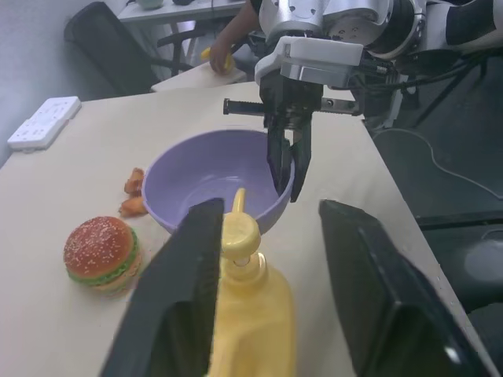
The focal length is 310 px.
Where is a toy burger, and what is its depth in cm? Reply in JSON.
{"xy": [98, 253], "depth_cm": 36.9}
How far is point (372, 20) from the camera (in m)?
0.276
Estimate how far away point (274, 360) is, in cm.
20.8
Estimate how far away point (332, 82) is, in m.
0.198
